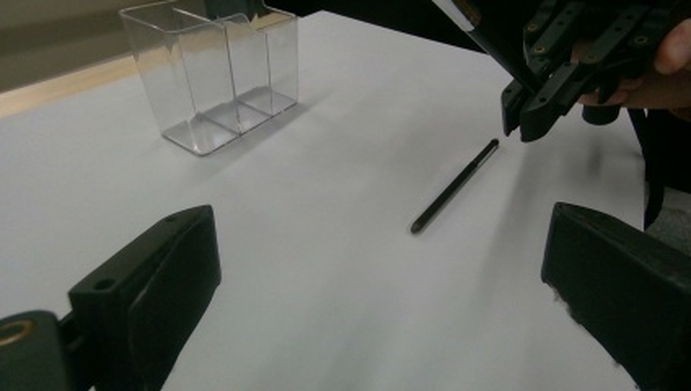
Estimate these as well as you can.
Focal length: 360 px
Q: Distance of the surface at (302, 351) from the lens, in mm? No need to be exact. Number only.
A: 181
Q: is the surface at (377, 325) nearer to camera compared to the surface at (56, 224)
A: yes
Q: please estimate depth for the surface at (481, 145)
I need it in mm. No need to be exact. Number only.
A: 335
